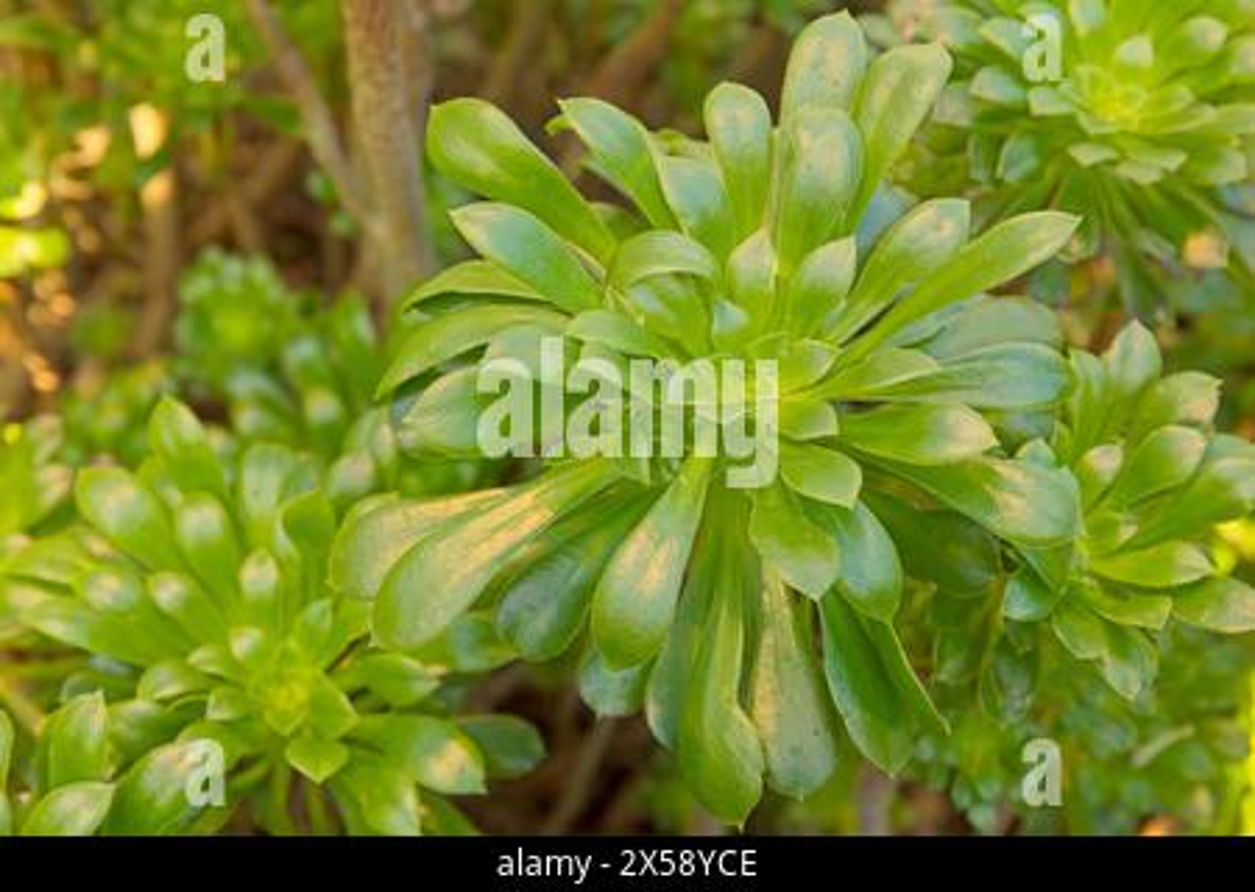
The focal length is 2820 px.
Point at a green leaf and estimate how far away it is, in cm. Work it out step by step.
Location: (718, 701)
Opposite edges: (720, 818), (723, 536)
Apparent span = √((723 − 720)² + (818 − 536)²) = 282 px
Actual span ≈ 7.1 cm
Distance from the camera = focal length × actual span ÷ apparent span = 2820 × 7.1 ÷ 282 = 71.0 cm
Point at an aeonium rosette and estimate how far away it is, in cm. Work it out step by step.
Location: (790, 388)
Opposite edges: (589, 701), (885, 54)
Apparent span = √((885 − 589)² + (701 − 54)²) = 711 px
Actual span ≈ 18.2 cm
Distance from the camera = focal length × actual span ÷ apparent span = 2820 × 18.2 ÷ 711 = 72.2 cm
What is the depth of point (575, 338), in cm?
71.4
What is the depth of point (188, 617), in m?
0.81
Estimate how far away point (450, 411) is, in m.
0.72
